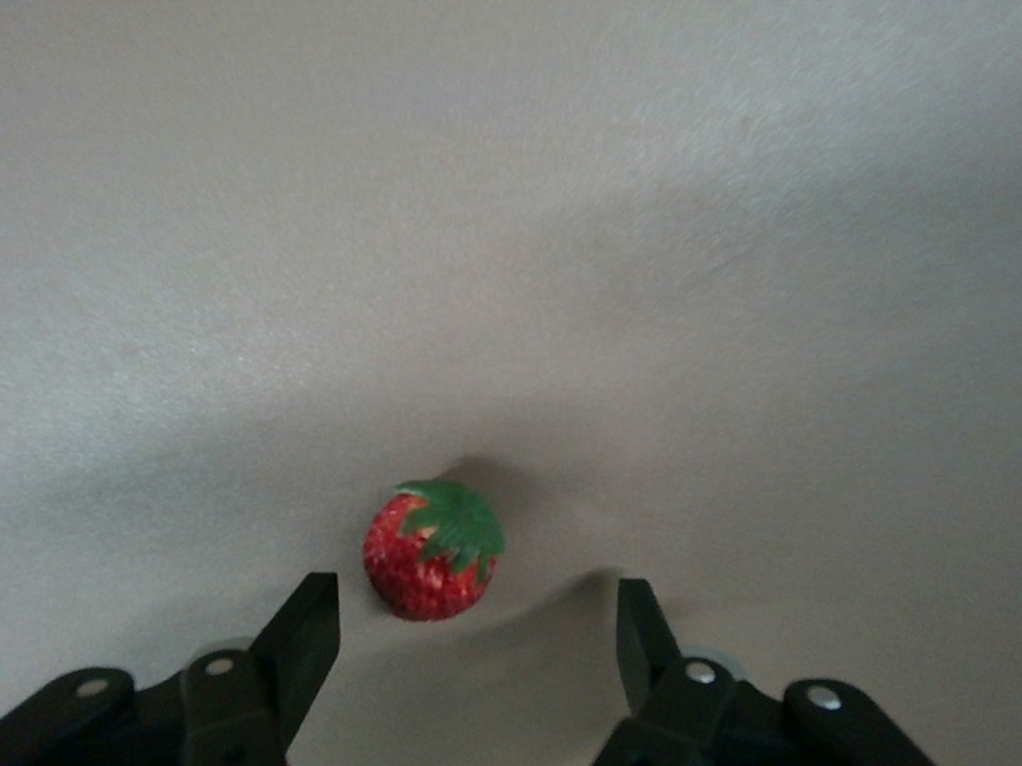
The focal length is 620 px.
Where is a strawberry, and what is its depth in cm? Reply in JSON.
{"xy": [435, 541], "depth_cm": 13.6}
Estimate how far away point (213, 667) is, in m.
0.110
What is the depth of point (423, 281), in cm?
15.1
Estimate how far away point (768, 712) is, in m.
0.106
